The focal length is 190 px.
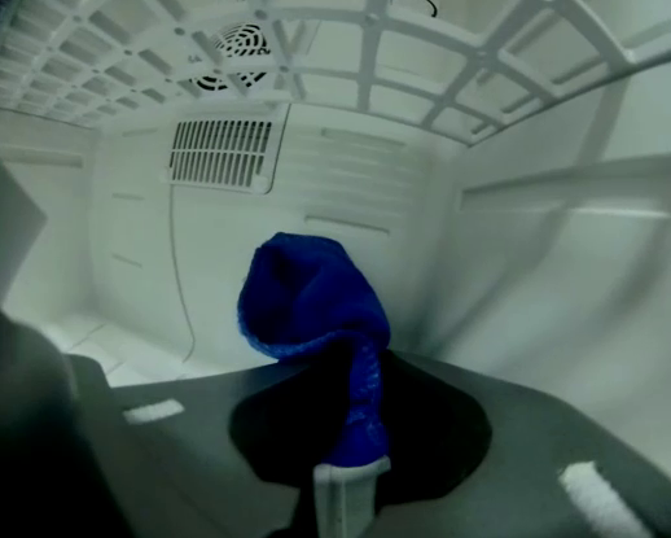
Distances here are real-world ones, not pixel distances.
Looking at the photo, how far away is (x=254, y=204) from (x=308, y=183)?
4.1 centimetres

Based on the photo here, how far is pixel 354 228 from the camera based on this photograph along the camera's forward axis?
12.8 centimetres

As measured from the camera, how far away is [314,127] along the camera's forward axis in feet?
0.376

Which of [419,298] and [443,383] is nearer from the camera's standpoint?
[443,383]

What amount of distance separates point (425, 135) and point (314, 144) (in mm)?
76

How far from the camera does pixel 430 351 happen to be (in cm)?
11.2

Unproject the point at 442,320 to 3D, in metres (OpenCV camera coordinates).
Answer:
(0.062, 0.032, 0.104)

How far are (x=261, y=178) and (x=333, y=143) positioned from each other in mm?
55

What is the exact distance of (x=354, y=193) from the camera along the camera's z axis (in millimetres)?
123

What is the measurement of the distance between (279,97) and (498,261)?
14.1cm

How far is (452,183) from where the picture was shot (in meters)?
0.102

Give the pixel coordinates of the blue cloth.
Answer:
[308, 296]

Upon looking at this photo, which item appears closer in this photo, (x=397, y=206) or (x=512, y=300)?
(x=512, y=300)

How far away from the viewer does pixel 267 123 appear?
0.381 feet

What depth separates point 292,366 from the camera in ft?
0.284

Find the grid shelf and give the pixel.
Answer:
[375, 44]

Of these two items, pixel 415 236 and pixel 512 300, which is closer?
pixel 512 300

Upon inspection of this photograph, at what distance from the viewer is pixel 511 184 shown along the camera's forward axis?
0.190 feet

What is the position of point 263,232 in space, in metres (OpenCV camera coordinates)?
(-0.051, -0.025, 0.135)
